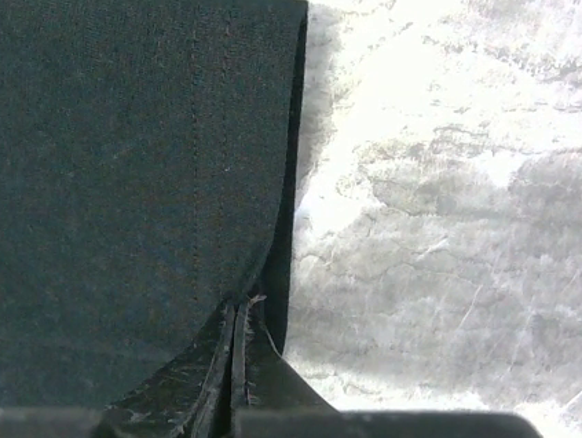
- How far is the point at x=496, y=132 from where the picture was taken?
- 0.130 metres
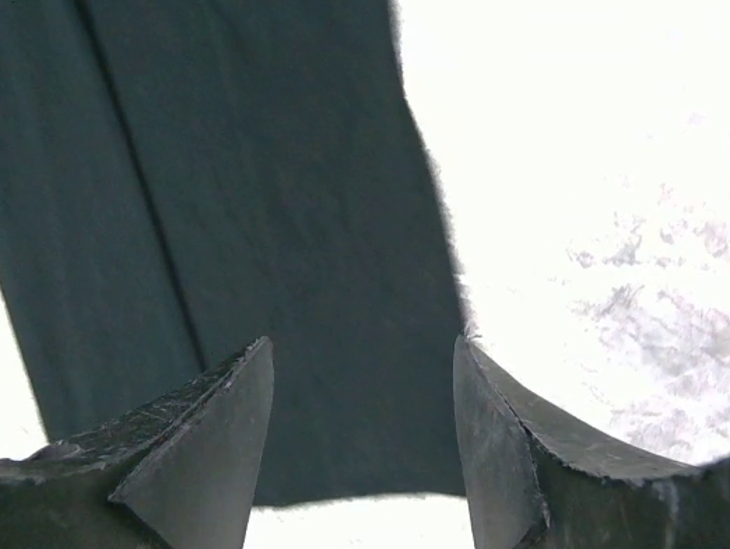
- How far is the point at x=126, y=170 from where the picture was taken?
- 0.331 metres
